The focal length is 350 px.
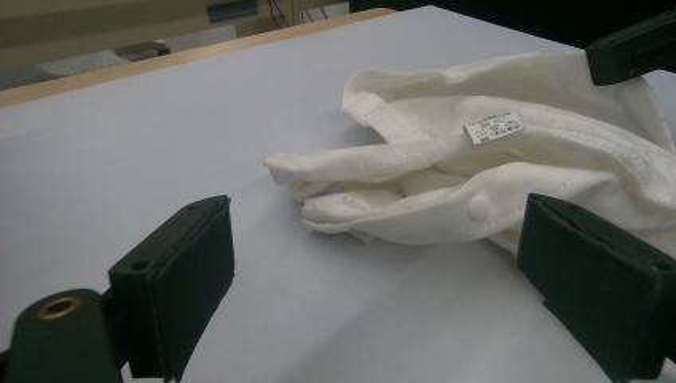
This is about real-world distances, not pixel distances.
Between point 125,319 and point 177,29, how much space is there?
1465mm

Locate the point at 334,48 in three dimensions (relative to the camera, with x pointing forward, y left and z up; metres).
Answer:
(0.398, 0.004, 0.164)

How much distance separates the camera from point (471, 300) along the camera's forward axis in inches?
6.29

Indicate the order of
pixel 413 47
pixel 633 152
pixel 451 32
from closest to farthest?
pixel 633 152, pixel 413 47, pixel 451 32

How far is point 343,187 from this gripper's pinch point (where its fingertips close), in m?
0.064

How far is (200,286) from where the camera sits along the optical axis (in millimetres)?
78

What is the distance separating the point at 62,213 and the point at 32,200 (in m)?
0.026

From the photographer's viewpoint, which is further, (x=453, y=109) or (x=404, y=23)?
(x=404, y=23)

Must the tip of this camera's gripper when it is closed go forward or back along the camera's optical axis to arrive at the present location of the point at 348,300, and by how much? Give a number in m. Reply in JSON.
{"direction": "forward", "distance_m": 0.046}

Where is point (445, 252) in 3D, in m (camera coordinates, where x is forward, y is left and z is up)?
(0.180, -0.056, -0.033)

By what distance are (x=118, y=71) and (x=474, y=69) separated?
1.278 ft

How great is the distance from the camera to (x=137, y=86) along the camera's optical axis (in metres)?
0.318

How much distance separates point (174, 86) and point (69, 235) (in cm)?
18.1

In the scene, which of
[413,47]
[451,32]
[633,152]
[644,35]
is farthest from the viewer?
[451,32]

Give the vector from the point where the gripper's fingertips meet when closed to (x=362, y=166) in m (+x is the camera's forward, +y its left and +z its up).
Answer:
(0.053, -0.001, 0.018)

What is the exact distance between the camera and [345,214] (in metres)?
0.164

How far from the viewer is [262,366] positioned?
137 mm

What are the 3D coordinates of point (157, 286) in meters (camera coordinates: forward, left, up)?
(0.063, 0.033, -0.018)

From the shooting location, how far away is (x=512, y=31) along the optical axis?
0.464 m

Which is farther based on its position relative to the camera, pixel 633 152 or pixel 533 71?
pixel 533 71

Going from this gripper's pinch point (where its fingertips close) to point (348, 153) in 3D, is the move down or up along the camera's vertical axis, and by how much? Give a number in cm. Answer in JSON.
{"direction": "up", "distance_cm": 2.5}

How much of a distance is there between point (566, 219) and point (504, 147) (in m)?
0.094

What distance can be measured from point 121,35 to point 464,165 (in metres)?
1.390

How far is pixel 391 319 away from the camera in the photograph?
0.152 metres

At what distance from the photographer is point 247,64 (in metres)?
0.359

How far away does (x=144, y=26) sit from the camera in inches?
47.13

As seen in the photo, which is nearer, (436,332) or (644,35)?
(436,332)
